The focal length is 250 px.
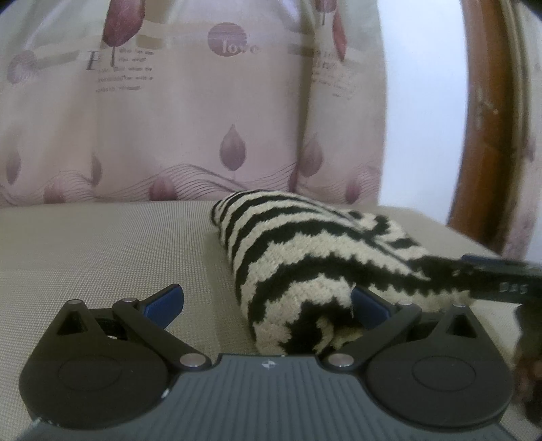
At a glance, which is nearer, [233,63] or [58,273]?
[58,273]

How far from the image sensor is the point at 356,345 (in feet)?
0.217

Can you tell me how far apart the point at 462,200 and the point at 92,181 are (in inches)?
44.99

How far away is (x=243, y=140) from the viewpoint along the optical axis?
19.32 inches

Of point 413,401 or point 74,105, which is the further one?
point 74,105

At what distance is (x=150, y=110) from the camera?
1.313 ft

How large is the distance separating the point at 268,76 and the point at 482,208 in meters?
1.037

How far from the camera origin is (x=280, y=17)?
40.3cm

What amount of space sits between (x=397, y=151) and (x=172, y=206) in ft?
1.892

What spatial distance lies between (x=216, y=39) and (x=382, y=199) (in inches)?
22.36

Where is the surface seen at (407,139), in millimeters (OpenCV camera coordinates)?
(390, -239, 603)

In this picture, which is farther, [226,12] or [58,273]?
[226,12]

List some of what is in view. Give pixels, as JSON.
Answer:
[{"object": "folded black-and-cream zigzag knit garment", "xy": [305, 258]}]

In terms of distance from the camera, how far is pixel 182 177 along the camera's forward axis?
47.8 cm

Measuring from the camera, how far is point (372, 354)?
0.061 m

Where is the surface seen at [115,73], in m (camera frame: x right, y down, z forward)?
(-0.270, -0.267, 0.326)

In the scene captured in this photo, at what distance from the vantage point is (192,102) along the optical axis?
43.1 centimetres

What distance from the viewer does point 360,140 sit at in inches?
21.51
